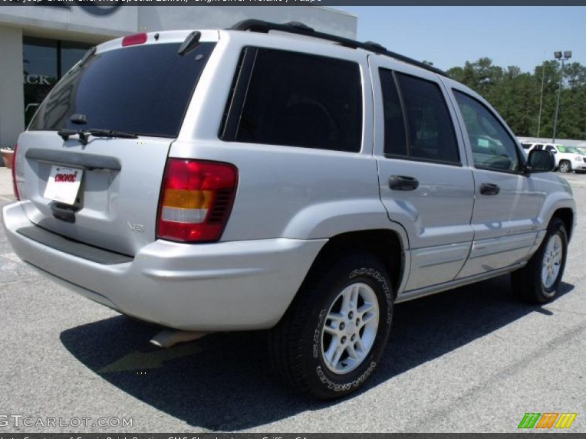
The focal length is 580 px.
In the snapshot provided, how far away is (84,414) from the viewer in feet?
9.41

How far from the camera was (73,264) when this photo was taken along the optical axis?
2.82 metres

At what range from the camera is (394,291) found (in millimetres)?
3548

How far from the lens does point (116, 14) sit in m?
15.0

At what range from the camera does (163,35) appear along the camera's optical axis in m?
2.98

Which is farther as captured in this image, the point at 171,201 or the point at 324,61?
the point at 324,61

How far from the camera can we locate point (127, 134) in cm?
272

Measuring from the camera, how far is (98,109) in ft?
10.0

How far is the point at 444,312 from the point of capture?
16.2ft

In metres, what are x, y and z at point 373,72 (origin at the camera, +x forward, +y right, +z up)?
(3.38, 0.47, 0.86)

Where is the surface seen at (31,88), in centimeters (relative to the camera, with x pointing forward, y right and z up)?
(1556, -705, 353)

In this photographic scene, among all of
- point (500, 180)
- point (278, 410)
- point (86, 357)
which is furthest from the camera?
point (500, 180)

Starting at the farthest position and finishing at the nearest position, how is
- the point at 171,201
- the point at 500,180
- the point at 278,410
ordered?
the point at 500,180
the point at 278,410
the point at 171,201

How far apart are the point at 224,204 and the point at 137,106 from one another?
2.44 feet

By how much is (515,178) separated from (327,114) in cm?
214

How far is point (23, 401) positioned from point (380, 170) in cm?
223

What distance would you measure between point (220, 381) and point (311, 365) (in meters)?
0.67

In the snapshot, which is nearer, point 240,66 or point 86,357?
point 240,66

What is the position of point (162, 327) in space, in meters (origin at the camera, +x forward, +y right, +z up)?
(3.13, -0.71, -0.58)

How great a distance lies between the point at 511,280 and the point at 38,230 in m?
3.98

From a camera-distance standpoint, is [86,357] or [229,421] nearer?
[229,421]

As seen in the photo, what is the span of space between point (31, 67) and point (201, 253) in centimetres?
1519

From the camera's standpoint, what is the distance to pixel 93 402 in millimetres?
2981
